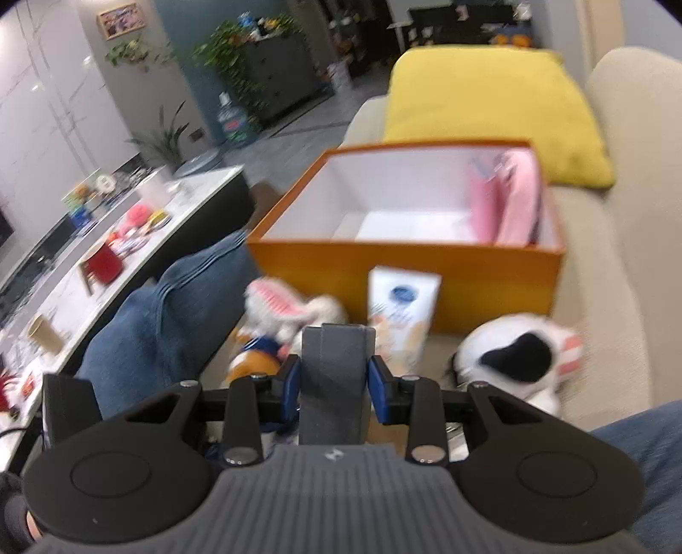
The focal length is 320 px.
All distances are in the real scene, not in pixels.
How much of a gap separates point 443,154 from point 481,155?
0.050 meters

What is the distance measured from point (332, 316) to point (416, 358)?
0.275ft

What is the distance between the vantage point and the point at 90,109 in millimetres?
1543

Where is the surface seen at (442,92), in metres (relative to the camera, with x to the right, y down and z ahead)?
(0.194, -0.359, 0.487)

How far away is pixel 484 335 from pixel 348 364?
136 mm

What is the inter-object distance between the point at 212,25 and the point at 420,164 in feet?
10.789

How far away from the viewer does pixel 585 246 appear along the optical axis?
323 mm

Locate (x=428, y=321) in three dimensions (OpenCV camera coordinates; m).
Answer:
(0.075, 0.029, 0.257)

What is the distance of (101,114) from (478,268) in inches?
105.05

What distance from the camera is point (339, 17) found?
3.601 metres

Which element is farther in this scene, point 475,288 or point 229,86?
point 229,86

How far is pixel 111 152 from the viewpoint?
1.807 meters

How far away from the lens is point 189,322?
35.7 centimetres

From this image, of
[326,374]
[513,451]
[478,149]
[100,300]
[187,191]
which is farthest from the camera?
[187,191]

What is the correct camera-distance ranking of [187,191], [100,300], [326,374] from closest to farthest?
[326,374], [100,300], [187,191]

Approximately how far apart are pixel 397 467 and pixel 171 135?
2.739 metres

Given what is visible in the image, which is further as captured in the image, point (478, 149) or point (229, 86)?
point (229, 86)

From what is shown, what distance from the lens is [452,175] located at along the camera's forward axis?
0.388 m

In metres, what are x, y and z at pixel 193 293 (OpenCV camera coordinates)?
(-0.178, 0.008, 0.368)

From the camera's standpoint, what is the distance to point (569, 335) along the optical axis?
0.205 meters

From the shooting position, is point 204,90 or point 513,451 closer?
point 513,451

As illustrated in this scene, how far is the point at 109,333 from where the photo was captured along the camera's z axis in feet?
0.995

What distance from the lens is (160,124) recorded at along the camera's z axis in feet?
6.874
